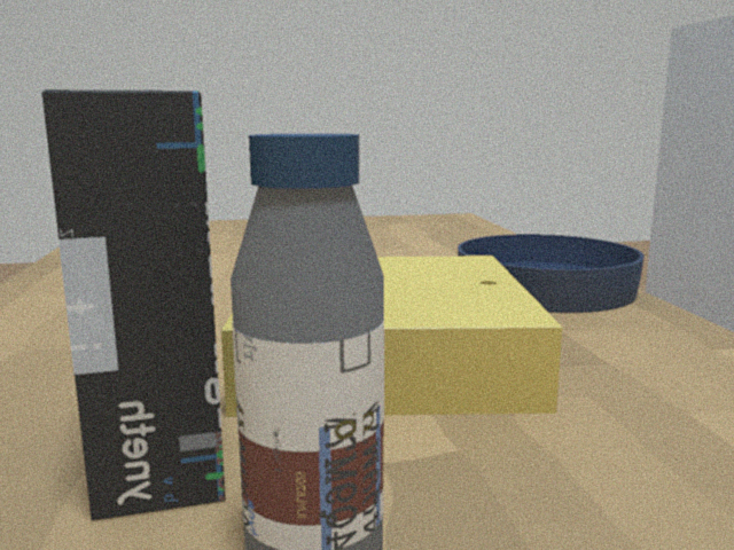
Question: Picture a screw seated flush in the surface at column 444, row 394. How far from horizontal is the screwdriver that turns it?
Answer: 0 degrees.

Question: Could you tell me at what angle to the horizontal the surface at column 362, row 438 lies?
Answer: 90 degrees.

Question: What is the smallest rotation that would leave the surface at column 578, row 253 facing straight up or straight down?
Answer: 85 degrees.

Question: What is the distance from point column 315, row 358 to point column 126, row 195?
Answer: 8.2 centimetres.

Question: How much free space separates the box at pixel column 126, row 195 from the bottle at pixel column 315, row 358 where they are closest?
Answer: 2.1 centimetres.

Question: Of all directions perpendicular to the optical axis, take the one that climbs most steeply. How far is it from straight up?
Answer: 14 degrees.

